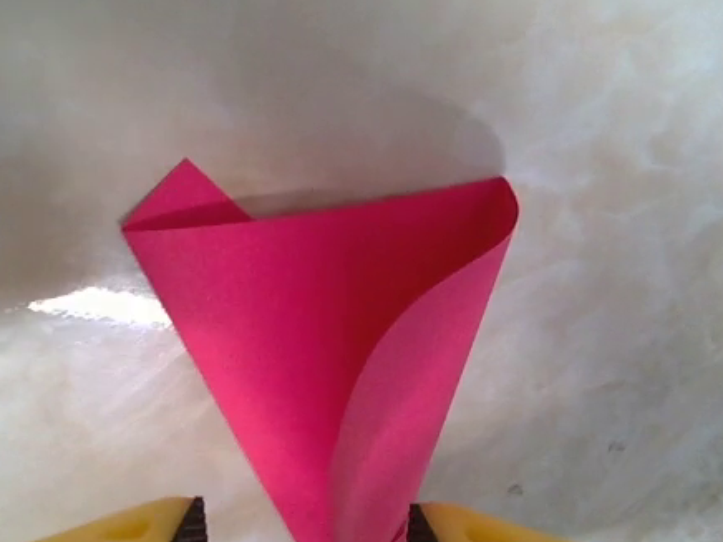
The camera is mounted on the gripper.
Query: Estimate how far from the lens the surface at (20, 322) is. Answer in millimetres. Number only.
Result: 97
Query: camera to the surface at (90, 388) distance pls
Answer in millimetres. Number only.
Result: 111
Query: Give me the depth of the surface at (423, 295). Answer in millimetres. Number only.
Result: 135
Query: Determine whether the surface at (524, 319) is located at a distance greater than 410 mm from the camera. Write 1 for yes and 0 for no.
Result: 0
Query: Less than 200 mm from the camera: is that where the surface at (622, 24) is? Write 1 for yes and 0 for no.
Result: 1
